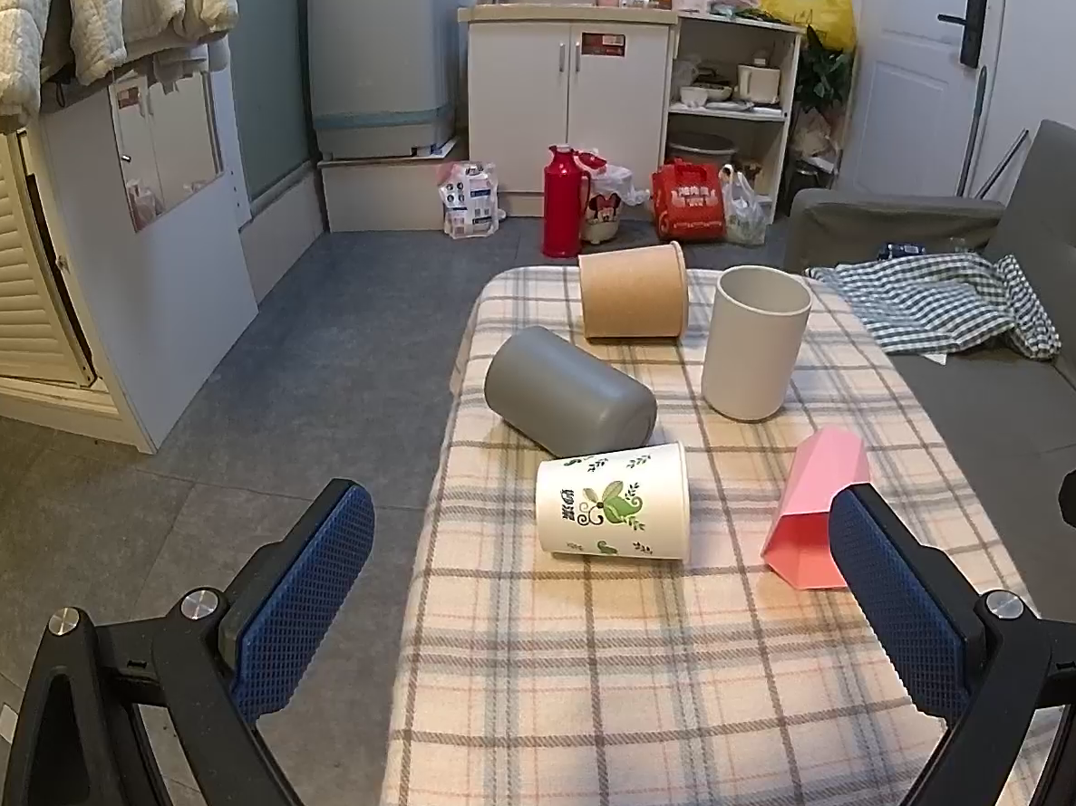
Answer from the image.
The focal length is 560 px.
What's the distance from my viewpoint to the table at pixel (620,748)? Tell me briefly. 0.213 meters or so.
What's the distance from my viewpoint to the brown cup at pixel (633,292)? Tell me briefly. 0.462 meters or so.
What's the distance from my viewpoint to the printed paper cup at pixel (611,501)? Tell me briefly. 0.282 meters or so.
What's the distance from my viewpoint to the grey cup at pixel (572,392)? Tell me briefly. 0.345 meters or so.
What's the distance from my viewpoint to the cream cup at pixel (750,344)? Tell me briefly. 0.379 meters or so.
